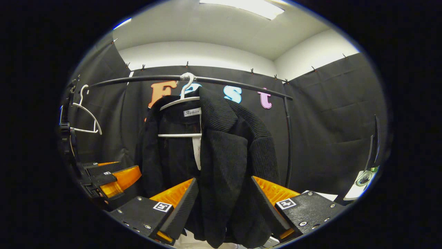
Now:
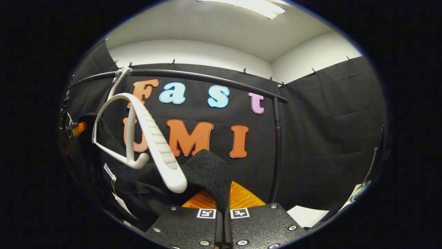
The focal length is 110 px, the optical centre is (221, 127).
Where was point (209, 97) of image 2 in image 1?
[224, 95]
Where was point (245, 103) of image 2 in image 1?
[255, 99]
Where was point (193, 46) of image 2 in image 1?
[199, 48]
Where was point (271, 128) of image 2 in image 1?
[280, 121]
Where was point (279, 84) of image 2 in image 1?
[283, 81]
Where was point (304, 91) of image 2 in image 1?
[306, 86]
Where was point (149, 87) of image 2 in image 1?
[168, 88]
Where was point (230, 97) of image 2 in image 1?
[242, 95]
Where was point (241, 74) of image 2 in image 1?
[249, 74]
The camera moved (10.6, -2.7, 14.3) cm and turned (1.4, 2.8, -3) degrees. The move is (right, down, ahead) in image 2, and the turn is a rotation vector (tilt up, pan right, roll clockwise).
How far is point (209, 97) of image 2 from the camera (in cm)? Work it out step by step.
Same point in image 1: (224, 95)
Lens distortion: too large to triangulate
Estimated depth ≈ 93.9 cm
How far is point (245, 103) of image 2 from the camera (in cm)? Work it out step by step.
Same point in image 1: (255, 99)
Lens distortion: too large to triangulate
Estimated depth ≈ 102.4 cm
